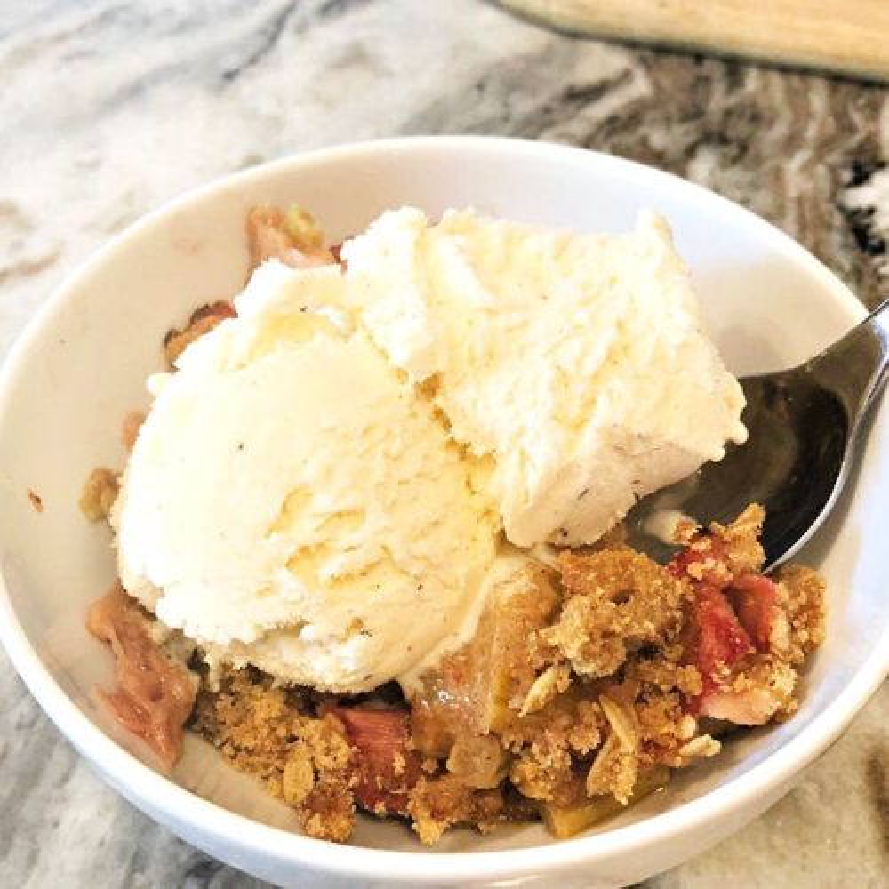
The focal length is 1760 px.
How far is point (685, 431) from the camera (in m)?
0.274
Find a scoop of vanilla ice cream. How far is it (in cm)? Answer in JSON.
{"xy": [301, 498], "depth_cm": 26.6}
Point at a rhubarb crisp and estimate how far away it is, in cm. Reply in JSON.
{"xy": [509, 688], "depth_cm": 26.0}
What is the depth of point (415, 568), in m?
0.267
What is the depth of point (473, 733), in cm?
26.1
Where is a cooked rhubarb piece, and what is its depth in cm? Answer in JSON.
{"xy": [143, 676], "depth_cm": 27.3}
